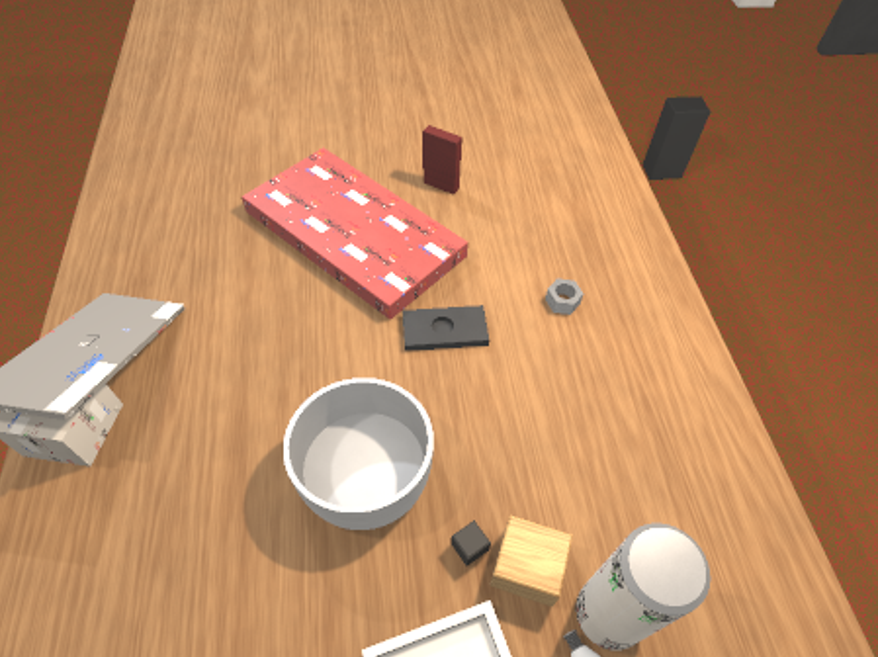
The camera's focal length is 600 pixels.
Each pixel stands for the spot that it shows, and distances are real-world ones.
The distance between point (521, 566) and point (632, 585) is 5 inches.
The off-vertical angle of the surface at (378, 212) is 90 degrees.
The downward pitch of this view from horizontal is 53 degrees.
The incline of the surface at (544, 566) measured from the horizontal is 0 degrees.
